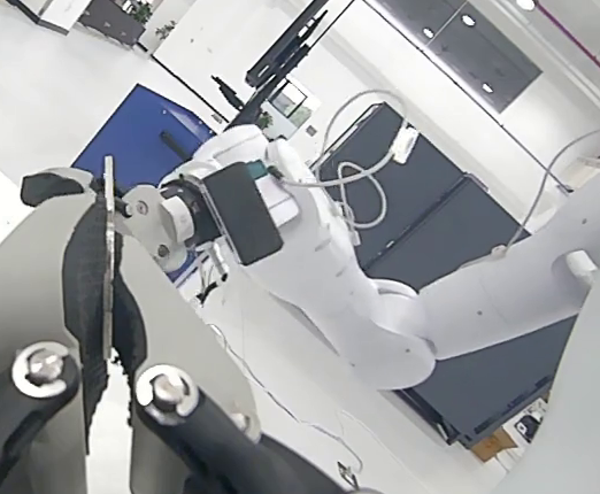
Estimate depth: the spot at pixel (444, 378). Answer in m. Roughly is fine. 4.62
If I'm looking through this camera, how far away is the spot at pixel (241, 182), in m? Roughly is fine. 0.37
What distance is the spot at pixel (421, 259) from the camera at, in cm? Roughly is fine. 445
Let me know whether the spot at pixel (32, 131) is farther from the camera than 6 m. Nope
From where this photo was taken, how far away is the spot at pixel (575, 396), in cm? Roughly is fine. 46
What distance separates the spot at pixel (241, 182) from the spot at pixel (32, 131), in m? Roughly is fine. 3.14
